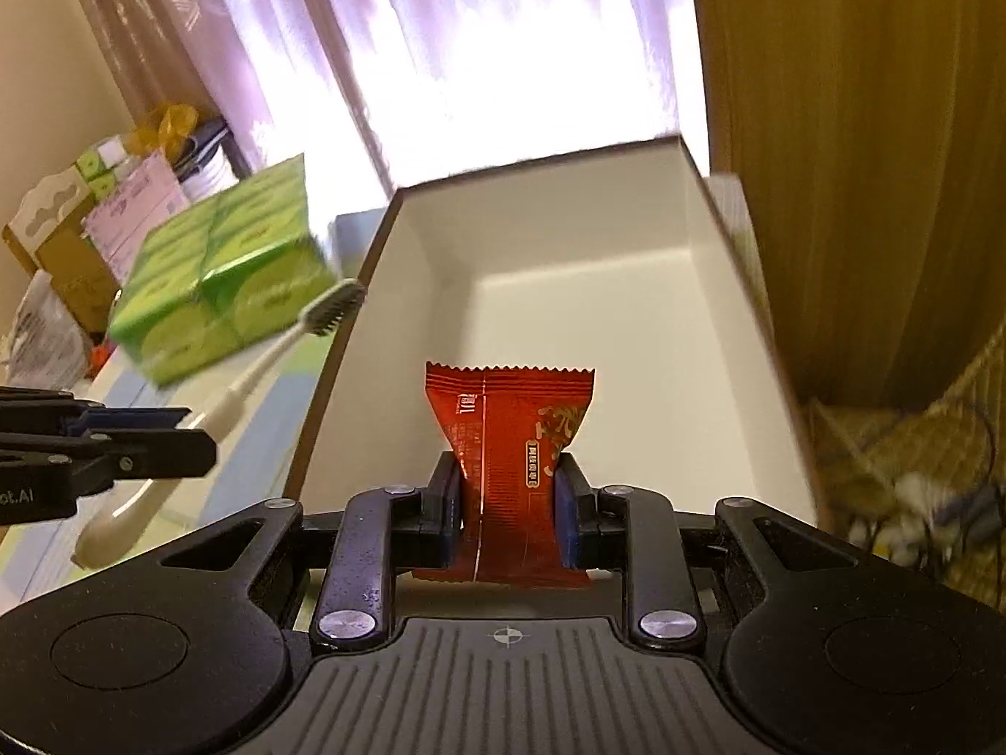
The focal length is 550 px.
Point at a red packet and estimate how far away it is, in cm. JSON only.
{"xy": [506, 421], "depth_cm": 13.2}
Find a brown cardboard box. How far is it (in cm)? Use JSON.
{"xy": [67, 259], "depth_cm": 101.2}
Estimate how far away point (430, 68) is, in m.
1.32
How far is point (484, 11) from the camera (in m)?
1.20
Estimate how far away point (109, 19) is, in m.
1.29
